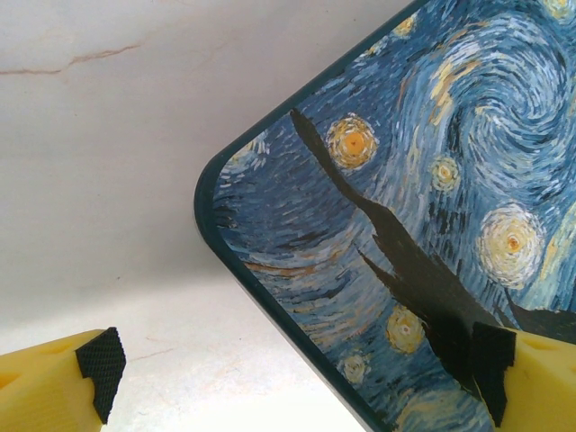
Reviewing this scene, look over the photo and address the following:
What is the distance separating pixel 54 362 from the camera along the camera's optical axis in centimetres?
7.3

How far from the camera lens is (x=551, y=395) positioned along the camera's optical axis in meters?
0.066

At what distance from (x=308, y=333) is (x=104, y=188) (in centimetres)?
9.4

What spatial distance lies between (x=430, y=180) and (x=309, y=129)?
0.040 meters

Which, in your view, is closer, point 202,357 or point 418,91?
point 418,91

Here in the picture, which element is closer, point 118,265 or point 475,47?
point 475,47

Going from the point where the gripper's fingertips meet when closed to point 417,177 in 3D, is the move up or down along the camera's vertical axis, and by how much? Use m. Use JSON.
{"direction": "up", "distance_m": 0.046}

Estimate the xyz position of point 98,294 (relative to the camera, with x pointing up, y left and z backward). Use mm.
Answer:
(-30, 71, -132)

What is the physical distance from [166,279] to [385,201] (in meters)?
0.089

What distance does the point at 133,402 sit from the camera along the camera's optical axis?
13.4cm

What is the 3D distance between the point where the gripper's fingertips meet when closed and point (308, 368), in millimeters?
68

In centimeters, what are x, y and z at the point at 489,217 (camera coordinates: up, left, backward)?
(-0.1, -6.3, -11.0)

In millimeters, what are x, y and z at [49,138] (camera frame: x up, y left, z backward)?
(29, 89, -130)

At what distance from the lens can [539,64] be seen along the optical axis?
0.383 ft

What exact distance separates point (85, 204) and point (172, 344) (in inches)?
2.48

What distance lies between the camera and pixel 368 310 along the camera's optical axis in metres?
0.100

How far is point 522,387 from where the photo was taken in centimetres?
7.4

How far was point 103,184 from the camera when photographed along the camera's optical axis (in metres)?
0.134

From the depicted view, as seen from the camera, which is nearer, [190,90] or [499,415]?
[499,415]

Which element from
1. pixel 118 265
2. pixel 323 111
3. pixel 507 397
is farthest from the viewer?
pixel 118 265

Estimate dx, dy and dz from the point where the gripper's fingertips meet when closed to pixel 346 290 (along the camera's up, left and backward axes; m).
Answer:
(0.014, -0.015, -0.006)

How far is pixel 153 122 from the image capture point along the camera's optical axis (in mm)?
140

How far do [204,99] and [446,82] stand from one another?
0.092 m

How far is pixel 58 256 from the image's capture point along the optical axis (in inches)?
5.08

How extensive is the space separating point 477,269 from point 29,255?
0.153 metres

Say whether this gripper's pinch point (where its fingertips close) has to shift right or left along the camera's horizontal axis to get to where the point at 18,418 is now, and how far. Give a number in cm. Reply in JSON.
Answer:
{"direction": "left", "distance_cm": 4.9}

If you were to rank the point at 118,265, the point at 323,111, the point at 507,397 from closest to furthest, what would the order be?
the point at 507,397 → the point at 323,111 → the point at 118,265
